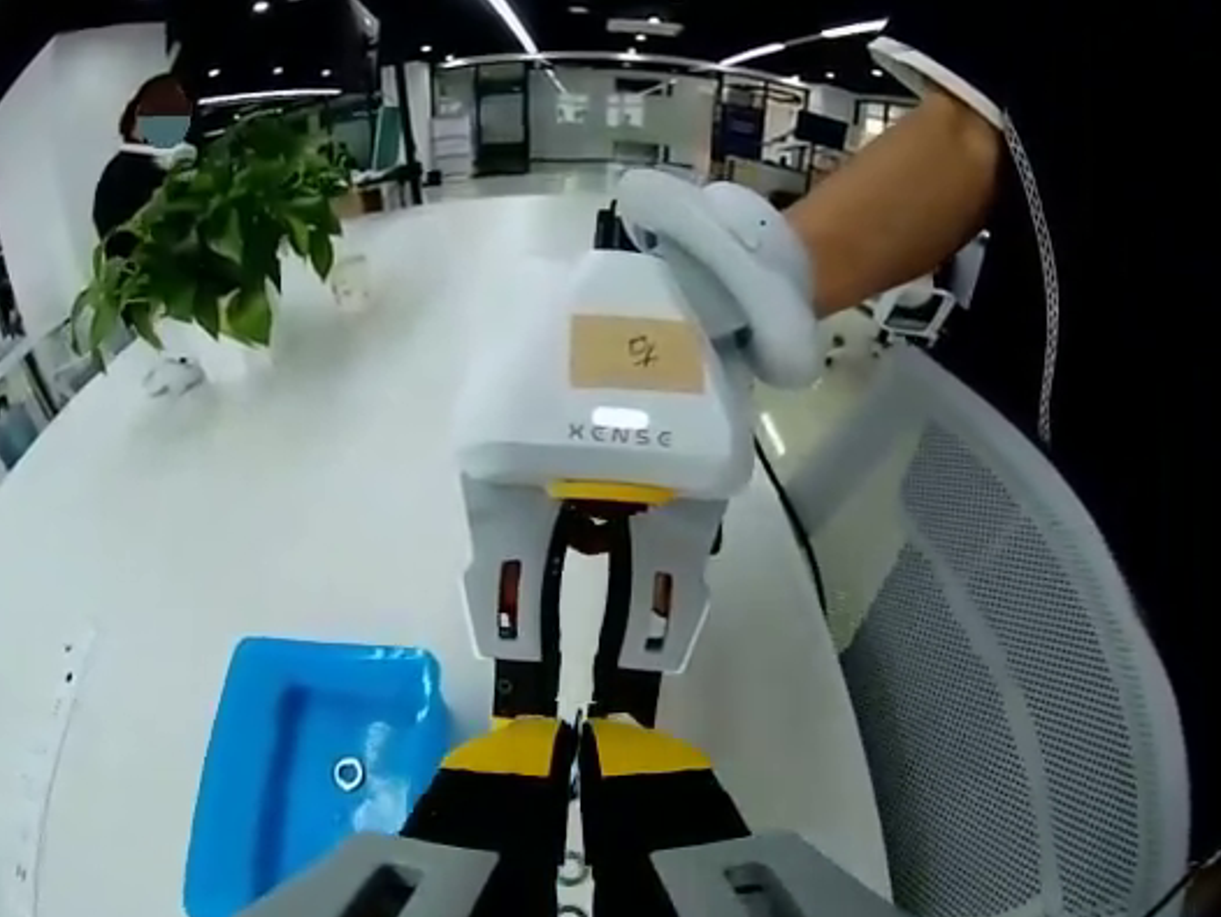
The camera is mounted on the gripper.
Find the distance between the tan sticker near (651, 356) and the camera.
(a) 1 in (b) 2 in (c) 8 in (d) 4 in
d
How long is the tan sticker near (651, 356) from one end to the other?
(a) 1 in (b) 2 in
a
Which is farther away in this picture, the potted green plant near (198, 258) or the blue container near (333, 734)?
(a) the blue container (b) the potted green plant
b
